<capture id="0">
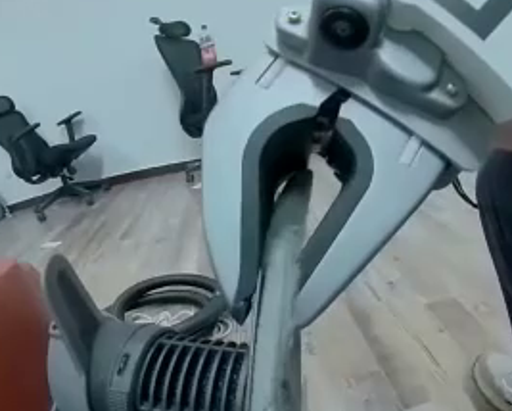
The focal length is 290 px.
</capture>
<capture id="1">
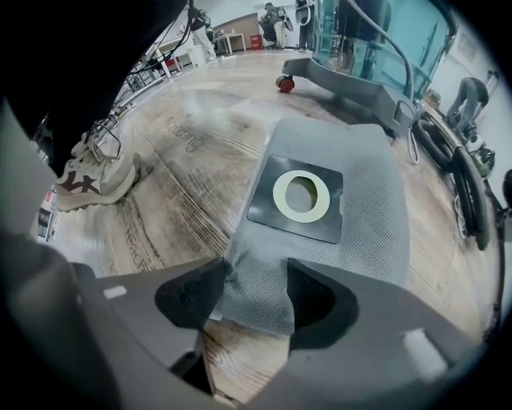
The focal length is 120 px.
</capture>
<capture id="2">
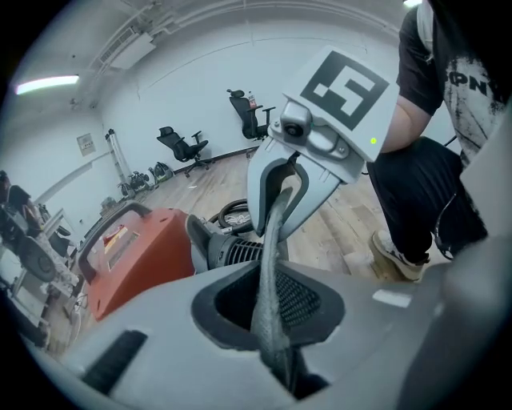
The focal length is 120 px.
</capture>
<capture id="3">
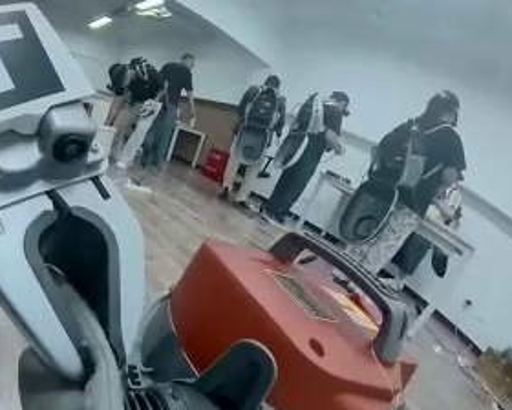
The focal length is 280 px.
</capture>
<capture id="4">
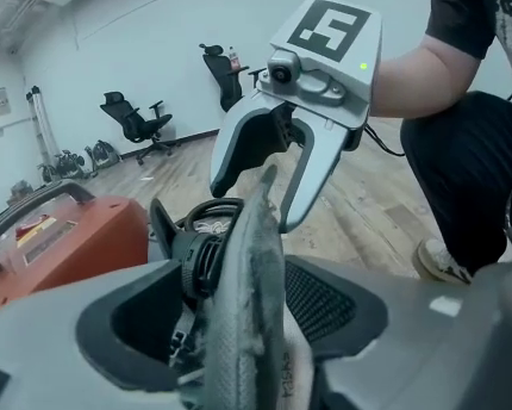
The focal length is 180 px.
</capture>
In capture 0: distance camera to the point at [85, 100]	2.22 metres
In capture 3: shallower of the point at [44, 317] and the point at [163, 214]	the point at [44, 317]
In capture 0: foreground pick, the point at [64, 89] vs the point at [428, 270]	the point at [428, 270]
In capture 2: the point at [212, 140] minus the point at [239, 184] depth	0.99 metres
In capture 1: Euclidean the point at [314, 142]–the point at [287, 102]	0.17 metres
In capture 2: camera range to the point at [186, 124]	1.96 metres
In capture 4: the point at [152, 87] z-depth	1.88 metres
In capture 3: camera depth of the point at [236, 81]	5.22 metres
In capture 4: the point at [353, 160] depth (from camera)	1.05 metres
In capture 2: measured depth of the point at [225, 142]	2.24 metres
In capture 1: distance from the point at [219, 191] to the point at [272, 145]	0.11 metres
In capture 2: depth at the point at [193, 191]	1.35 metres
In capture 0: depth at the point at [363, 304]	0.68 metres
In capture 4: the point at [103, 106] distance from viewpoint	1.59 metres
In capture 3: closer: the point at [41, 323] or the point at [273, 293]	the point at [41, 323]
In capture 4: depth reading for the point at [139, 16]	1.27 metres
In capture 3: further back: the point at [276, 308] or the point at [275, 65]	the point at [275, 65]
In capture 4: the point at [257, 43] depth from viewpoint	1.73 metres
